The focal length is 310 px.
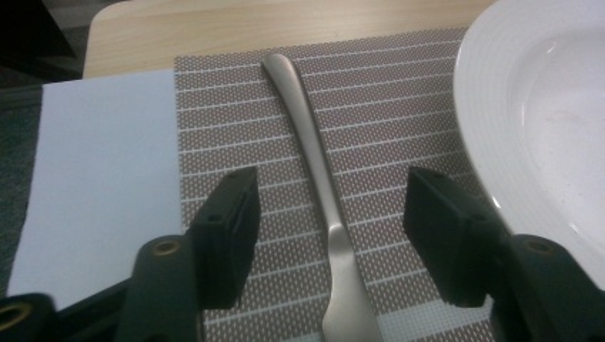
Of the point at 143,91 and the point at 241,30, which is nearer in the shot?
the point at 143,91

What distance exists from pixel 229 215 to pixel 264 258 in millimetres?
60

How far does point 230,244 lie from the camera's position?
0.071 m

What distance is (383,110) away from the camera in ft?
0.550

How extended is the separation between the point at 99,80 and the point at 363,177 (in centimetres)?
15.1

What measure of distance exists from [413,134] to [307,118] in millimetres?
56

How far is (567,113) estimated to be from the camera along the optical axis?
0.539 ft

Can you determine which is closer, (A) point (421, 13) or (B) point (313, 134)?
(B) point (313, 134)

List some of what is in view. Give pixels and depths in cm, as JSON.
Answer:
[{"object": "silver utensil handle", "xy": [307, 128], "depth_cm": 15.6}, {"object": "striped placemat", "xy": [236, 120], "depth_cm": 15.9}, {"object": "white plate", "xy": [542, 128], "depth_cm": 15.8}]

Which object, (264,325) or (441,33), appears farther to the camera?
(441,33)

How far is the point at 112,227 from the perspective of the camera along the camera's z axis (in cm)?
13.2

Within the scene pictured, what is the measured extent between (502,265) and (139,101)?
0.560 ft

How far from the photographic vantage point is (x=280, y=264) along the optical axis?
0.128 meters

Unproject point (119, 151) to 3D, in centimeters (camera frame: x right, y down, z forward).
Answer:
(-8.9, -0.9, 14.9)

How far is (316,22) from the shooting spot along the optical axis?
208 mm

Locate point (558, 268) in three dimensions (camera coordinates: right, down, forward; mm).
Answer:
(50, 19, 60)

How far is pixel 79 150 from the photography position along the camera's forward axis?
5.88 inches

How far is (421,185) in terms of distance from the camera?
0.089 meters
